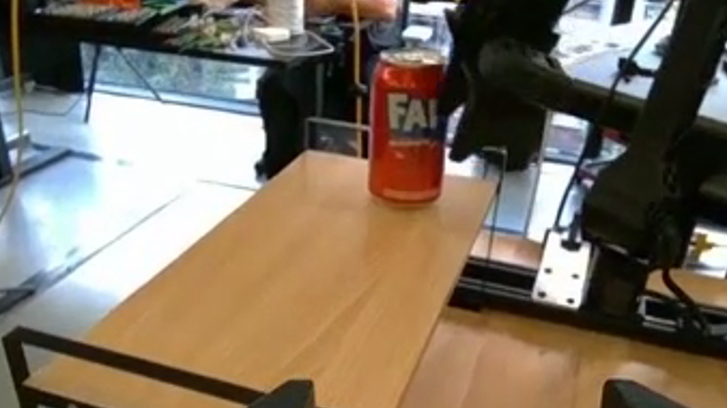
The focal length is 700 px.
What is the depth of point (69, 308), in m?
2.149
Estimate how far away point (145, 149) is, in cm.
329.7
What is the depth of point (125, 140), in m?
3.359
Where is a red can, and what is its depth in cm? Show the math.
Position in the image: (407, 125)
Edges: (406, 50), (406, 205)
Size in pixels = 205 - 50 = 155 px
Real size ≈ 12.8 cm
Distance = focal length * real size / size in pixels = 700 * 12.8 / 155 = 57.8 cm
